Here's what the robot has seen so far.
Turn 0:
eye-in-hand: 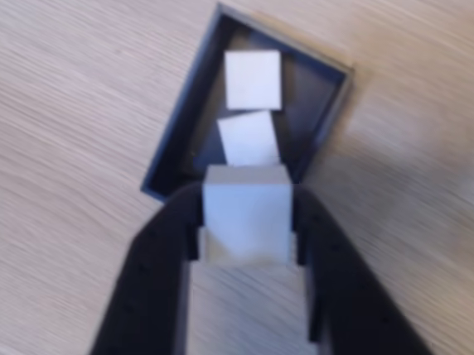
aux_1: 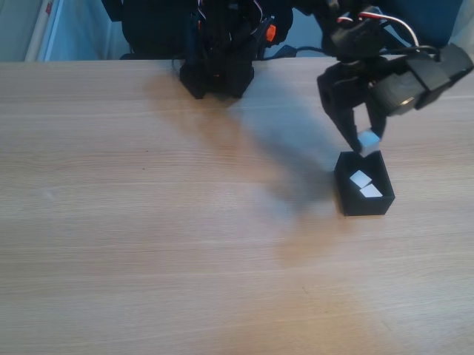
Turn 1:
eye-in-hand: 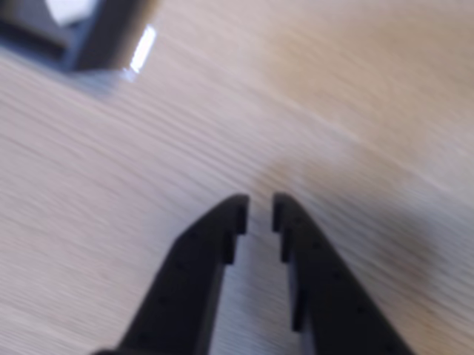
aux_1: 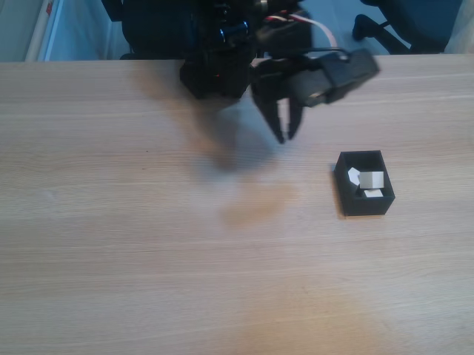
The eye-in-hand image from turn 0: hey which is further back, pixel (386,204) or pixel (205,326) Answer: Pixel (205,326) sits farther back.
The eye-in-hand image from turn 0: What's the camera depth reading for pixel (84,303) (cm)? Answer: The depth is 21.6 centimeters.
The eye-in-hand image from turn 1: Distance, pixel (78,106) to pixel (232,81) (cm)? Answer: Best guess: 9.2 centimeters.
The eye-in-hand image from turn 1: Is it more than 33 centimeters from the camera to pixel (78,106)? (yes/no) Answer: no
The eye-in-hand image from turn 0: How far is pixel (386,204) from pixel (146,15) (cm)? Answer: Approximately 20.4 centimeters.
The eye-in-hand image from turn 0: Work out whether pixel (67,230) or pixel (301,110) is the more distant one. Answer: I think pixel (67,230).
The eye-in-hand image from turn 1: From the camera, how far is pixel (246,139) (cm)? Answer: I'd say 15.3 centimeters.
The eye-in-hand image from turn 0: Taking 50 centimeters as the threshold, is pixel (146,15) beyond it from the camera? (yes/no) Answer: no
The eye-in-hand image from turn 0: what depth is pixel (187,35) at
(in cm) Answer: It's roughly 19.2 centimeters from the lens.
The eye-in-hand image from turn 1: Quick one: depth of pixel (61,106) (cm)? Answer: Depth: 15.2 centimeters.
